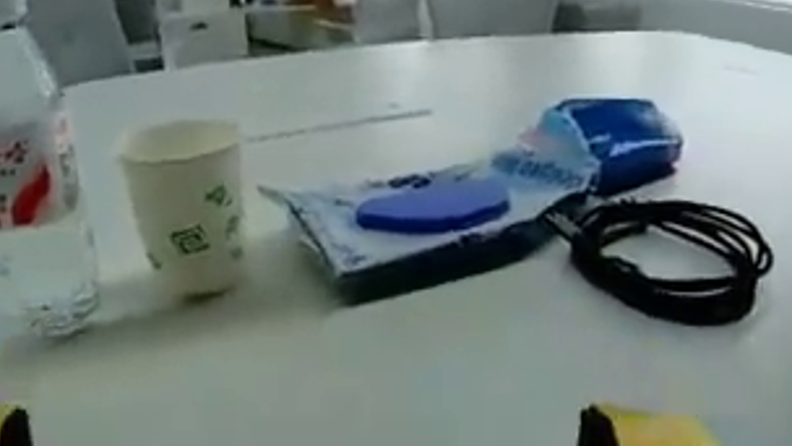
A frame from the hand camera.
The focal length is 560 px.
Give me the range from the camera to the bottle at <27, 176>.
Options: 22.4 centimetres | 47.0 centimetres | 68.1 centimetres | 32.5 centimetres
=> 22.4 centimetres
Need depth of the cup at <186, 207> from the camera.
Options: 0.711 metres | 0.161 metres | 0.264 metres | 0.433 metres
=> 0.264 metres
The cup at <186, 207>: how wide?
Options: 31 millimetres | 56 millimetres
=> 56 millimetres
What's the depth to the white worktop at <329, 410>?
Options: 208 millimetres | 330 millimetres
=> 208 millimetres
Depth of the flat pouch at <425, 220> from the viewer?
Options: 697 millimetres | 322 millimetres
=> 322 millimetres
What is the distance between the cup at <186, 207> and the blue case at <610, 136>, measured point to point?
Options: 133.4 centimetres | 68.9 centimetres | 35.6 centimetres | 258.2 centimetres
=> 35.6 centimetres
